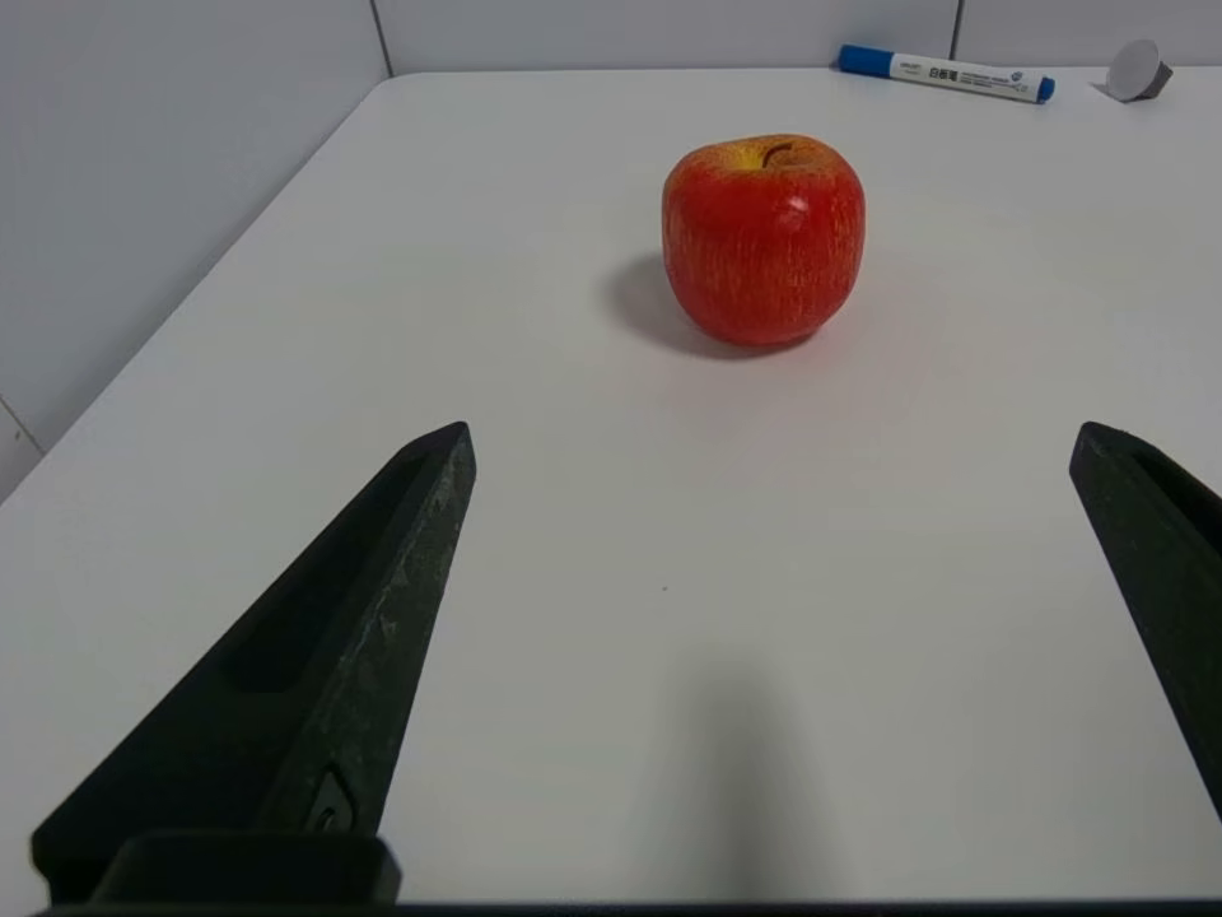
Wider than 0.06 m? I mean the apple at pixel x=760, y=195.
Yes.
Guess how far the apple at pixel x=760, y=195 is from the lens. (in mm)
About 309 mm.
